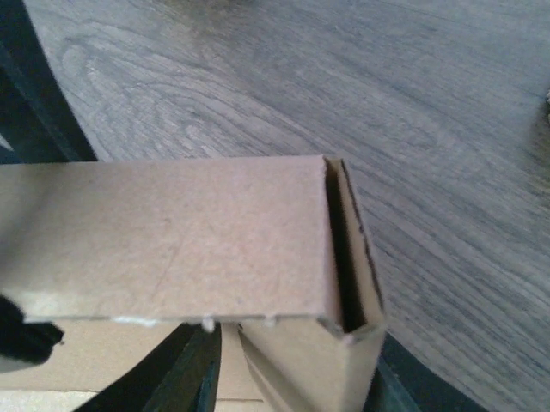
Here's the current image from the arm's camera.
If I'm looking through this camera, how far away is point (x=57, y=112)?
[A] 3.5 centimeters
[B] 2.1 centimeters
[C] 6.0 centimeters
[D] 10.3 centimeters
[C] 6.0 centimeters
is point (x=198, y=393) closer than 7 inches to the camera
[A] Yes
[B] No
[A] Yes
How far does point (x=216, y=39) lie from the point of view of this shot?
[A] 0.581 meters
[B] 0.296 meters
[B] 0.296 meters
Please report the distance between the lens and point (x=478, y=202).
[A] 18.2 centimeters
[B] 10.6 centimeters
[A] 18.2 centimeters
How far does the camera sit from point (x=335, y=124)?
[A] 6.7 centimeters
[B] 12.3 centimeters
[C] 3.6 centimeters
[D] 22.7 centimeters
[D] 22.7 centimeters
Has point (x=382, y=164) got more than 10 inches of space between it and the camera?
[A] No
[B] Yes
[A] No
